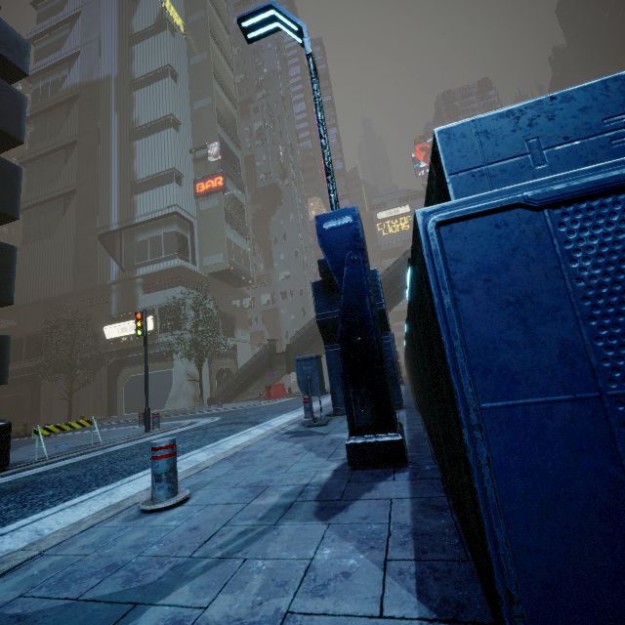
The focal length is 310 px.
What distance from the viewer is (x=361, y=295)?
3654mm

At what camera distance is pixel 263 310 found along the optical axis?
46844 millimetres

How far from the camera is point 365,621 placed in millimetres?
1301

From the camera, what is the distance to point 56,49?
126 ft

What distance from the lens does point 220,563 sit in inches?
74.0

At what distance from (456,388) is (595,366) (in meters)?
0.45

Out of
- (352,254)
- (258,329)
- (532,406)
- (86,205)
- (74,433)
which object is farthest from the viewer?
(258,329)

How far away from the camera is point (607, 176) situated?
3.76ft

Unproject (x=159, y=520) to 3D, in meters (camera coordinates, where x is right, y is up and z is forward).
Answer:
(-1.32, -1.79, 2.69)

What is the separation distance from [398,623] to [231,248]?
107 ft

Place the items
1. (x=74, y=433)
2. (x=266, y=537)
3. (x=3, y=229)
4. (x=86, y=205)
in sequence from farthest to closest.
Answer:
1. (x=3, y=229)
2. (x=86, y=205)
3. (x=74, y=433)
4. (x=266, y=537)

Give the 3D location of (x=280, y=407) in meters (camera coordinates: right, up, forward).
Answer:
(-1.33, -4.00, 13.12)

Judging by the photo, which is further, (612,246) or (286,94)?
(286,94)

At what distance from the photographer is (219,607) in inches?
59.1

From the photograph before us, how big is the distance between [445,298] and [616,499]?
0.82m

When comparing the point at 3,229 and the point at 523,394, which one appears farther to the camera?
the point at 3,229

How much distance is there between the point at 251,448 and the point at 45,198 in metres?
42.1

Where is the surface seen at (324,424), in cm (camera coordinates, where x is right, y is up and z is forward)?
(27, -246, 688)

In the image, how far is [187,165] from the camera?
3134 cm

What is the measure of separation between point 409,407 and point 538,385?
23.4 feet

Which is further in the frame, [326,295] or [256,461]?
[326,295]

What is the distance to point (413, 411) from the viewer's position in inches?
276

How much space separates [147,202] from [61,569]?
3290 cm
